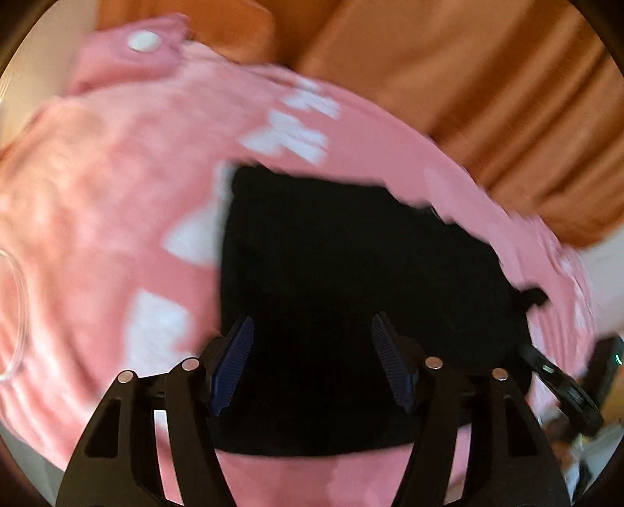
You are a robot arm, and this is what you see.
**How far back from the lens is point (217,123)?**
Estimated at 25.6 cm.

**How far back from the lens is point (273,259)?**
Estimated at 19.3 cm.

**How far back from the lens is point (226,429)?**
Estimated at 11.9 cm.

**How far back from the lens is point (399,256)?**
Estimated at 24.5 cm.

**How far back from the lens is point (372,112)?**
Estimated at 40.1 cm.

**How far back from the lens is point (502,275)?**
Estimated at 32.9 cm.

